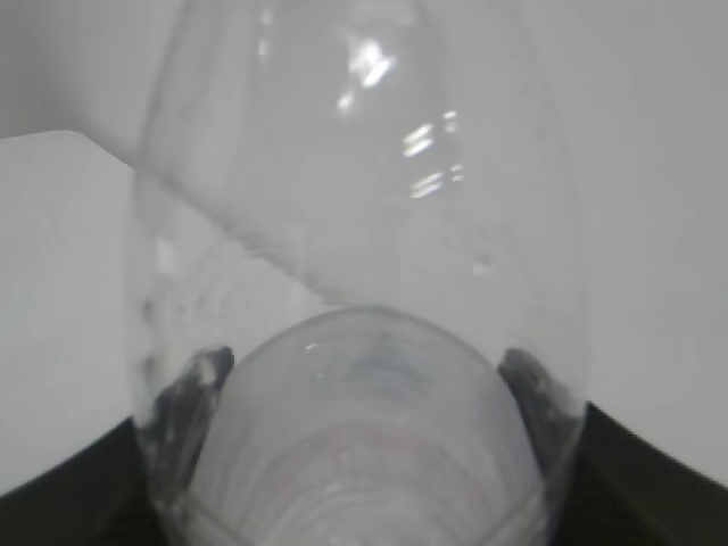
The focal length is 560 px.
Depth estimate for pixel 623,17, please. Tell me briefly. 0.346 metres from the camera.
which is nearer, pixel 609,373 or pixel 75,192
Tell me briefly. Pixel 609,373, I think.
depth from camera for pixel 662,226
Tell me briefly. Somewhere near 0.372 metres.
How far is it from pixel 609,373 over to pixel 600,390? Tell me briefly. ~0.019 metres
